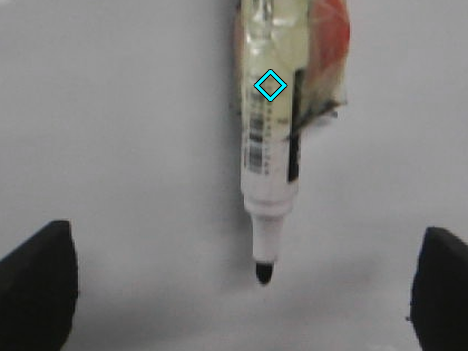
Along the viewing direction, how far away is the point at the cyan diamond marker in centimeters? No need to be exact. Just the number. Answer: 13
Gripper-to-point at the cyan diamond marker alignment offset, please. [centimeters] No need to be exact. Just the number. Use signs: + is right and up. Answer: (+1, +3)
